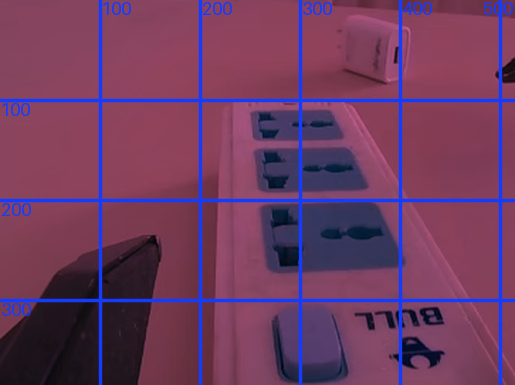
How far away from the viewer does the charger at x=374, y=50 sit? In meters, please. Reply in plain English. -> It's roughly 0.386m from the lens.
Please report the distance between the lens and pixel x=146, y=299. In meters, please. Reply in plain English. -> Estimated at 0.102m.
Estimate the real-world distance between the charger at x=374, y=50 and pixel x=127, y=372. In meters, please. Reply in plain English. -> About 0.340m apart.
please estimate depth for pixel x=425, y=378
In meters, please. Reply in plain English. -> It's about 0.097m away.
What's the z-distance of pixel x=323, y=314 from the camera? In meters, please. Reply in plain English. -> I'd say 0.110m.
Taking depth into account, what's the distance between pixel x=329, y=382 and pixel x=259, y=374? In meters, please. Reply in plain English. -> The distance is about 0.013m.
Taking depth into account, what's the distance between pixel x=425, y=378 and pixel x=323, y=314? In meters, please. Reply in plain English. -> Somewhere around 0.023m.
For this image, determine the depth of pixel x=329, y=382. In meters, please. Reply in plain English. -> Somewhere near 0.095m.
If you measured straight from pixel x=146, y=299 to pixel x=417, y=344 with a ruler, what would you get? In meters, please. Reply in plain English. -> Close to 0.052m.
